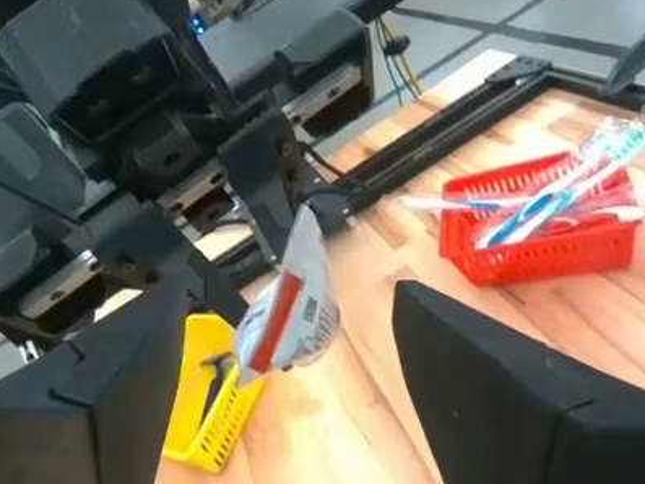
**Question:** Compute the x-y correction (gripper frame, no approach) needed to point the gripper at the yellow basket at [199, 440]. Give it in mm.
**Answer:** Left 56 mm, then down 297 mm.

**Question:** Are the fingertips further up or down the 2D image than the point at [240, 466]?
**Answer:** Up.

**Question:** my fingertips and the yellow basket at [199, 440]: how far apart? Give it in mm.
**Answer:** About 401 mm.

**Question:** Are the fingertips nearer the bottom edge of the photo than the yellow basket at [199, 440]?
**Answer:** No.

